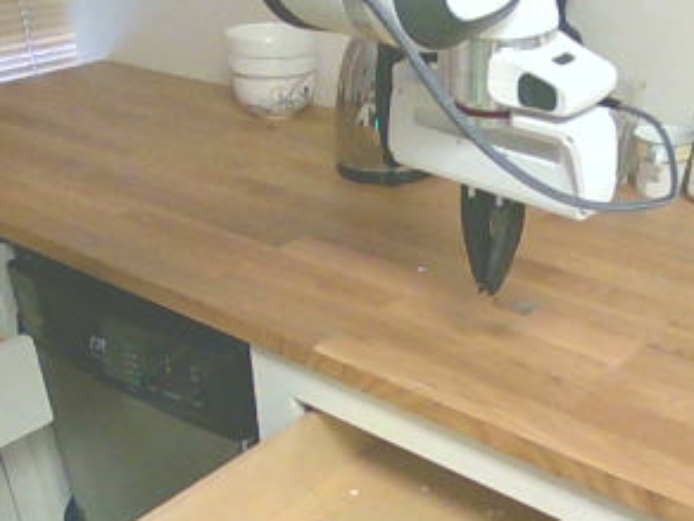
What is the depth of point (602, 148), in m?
0.66
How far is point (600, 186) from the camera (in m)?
0.67
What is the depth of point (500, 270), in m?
0.77
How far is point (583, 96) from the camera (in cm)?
63.2
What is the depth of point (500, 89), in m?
0.65
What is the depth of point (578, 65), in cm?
64.4
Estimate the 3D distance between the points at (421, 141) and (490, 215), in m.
0.08
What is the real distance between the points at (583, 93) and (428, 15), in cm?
13.2
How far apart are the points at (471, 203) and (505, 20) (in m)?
0.16
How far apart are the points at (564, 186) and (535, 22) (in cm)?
11.5
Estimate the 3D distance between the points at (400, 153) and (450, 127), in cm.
6.0
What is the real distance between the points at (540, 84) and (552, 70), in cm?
1.2
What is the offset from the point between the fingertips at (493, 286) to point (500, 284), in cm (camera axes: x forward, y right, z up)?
-1.2, 0.5, 0.1
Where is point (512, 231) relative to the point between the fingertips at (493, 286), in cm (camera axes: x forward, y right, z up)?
-4.5, 1.0, 3.9
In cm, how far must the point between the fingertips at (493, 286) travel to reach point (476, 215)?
6.9
